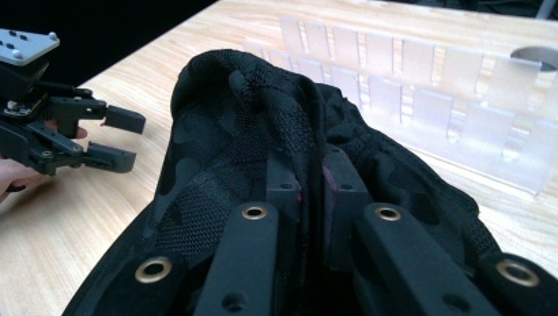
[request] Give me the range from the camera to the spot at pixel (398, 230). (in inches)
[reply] 2.5 in.
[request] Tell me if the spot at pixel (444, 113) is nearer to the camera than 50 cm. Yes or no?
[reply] Yes.
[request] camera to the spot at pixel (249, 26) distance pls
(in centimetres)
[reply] 50.9 cm.
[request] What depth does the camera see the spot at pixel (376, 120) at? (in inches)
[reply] 10.8 in.
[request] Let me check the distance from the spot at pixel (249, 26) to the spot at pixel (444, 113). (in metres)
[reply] 0.389 m.
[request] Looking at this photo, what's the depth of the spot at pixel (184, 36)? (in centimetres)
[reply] 53.5 cm.
